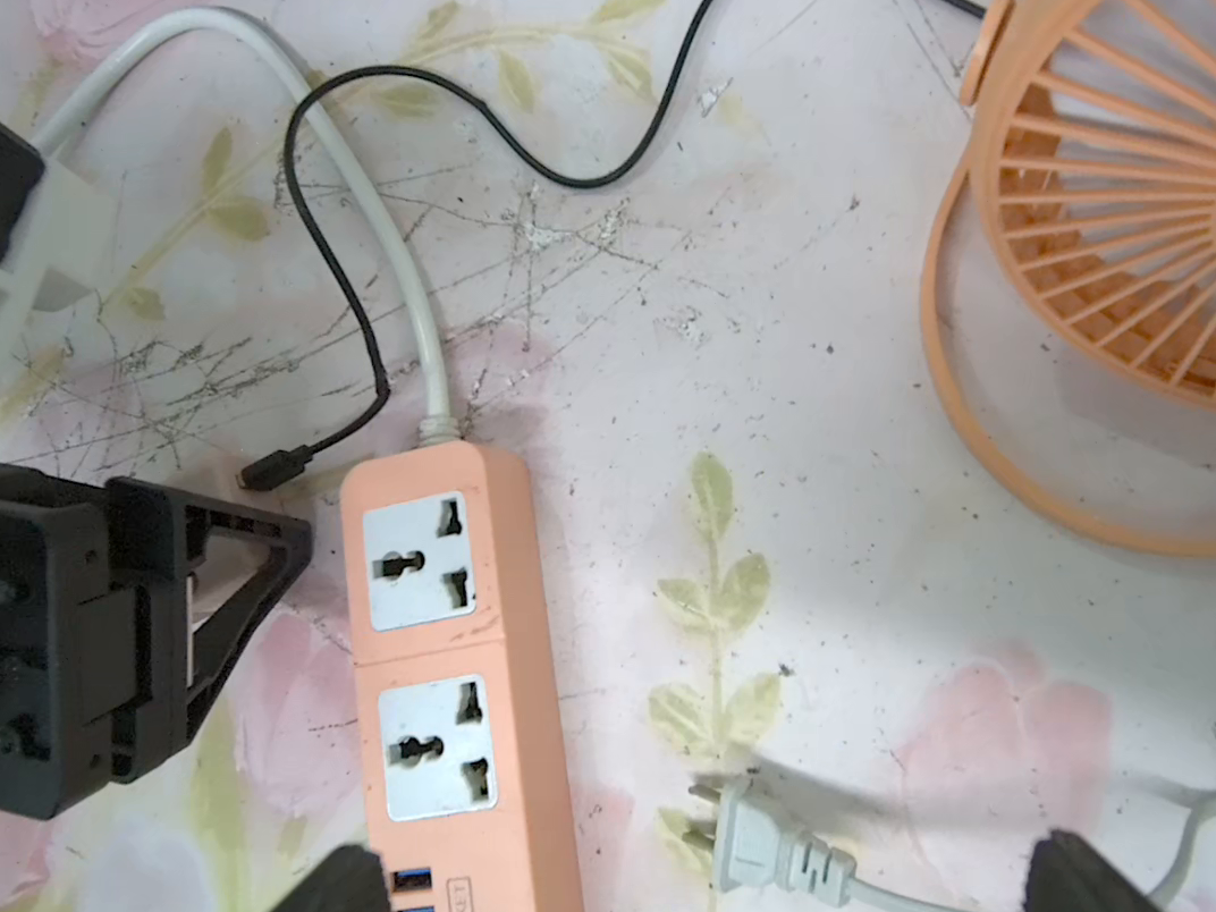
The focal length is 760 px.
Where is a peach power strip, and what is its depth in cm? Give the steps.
Position in the image: (462, 731)
Edges: (364, 765), (563, 750)
Size in the image = √((563 − 364)² + (765 − 750)²) = 200 px
Physical size ≈ 5.7 cm
Depth = focal length × physical size / size in the image = 760 × 5.7 / 200 = 21.7 cm
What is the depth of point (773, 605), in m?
0.23
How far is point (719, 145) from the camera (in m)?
0.26
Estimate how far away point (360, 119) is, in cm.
28.8
